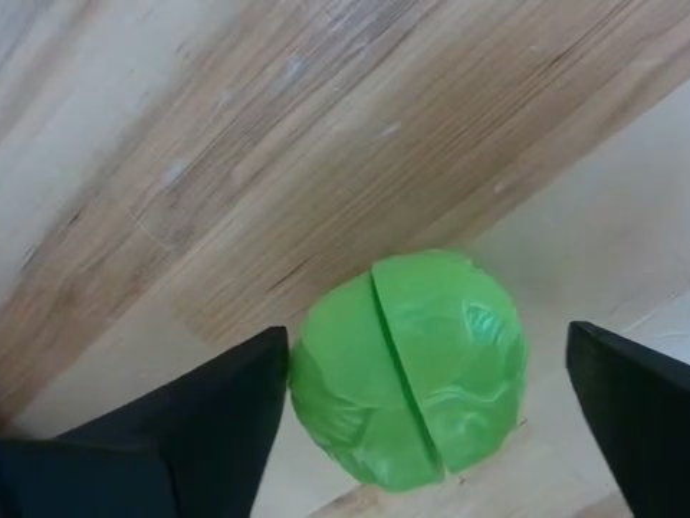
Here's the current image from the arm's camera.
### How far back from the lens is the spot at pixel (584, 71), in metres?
0.093 m

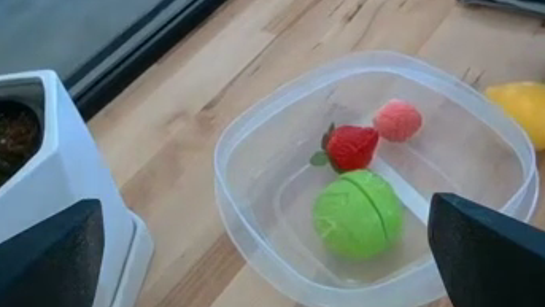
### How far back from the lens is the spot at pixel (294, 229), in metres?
0.351 m

